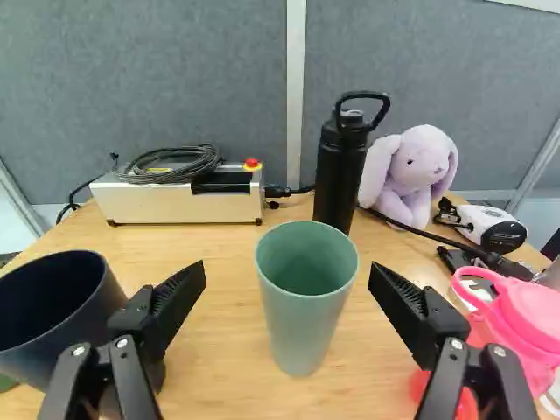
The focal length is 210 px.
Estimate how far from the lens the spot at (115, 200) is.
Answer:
43.8 centimetres
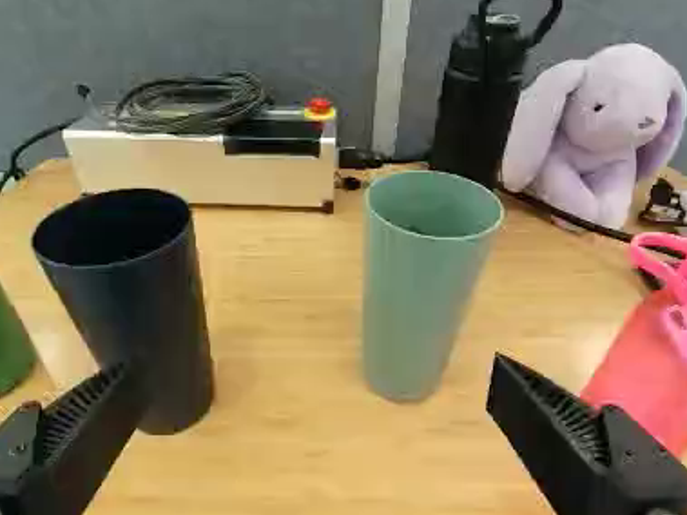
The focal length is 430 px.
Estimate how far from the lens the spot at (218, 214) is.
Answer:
58.2 centimetres
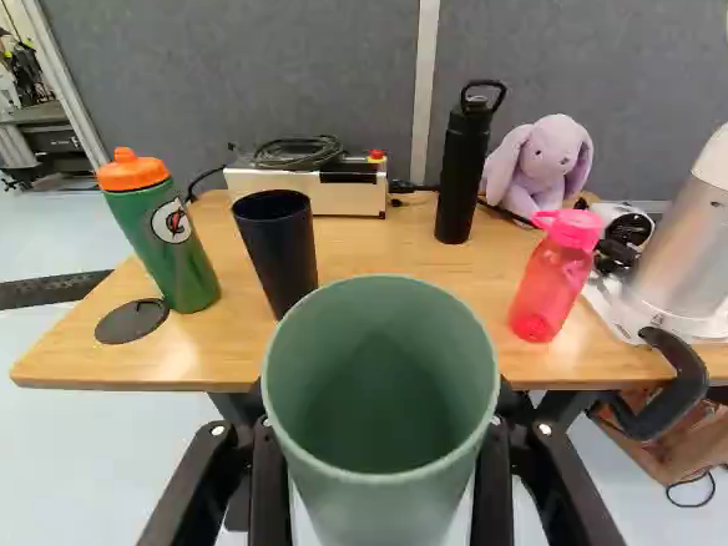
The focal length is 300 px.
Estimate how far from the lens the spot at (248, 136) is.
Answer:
82.5 centimetres
